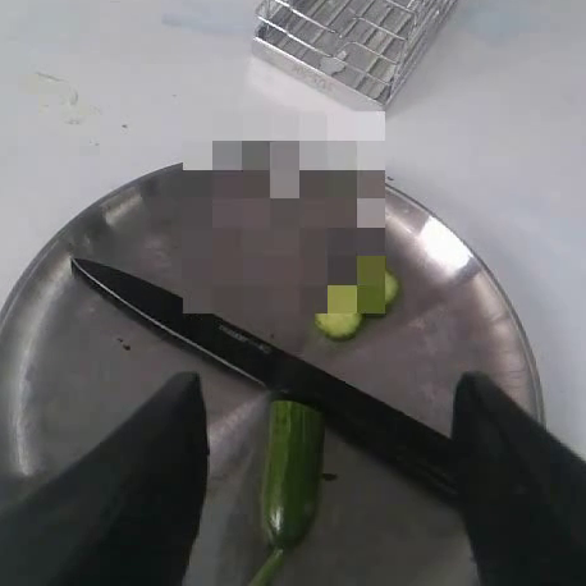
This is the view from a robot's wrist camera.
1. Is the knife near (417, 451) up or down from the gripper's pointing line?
Down
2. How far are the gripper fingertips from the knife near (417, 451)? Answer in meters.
0.199 m
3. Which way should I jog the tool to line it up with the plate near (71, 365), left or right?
Left
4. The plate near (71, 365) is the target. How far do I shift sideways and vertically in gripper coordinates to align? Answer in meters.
Left: 0.119 m and down: 0.083 m
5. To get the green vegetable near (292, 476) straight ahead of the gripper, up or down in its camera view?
Down
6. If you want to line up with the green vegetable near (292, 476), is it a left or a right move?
Left
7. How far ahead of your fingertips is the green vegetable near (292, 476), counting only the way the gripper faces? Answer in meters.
0.120 m
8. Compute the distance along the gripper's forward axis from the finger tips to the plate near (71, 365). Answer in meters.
0.158 m
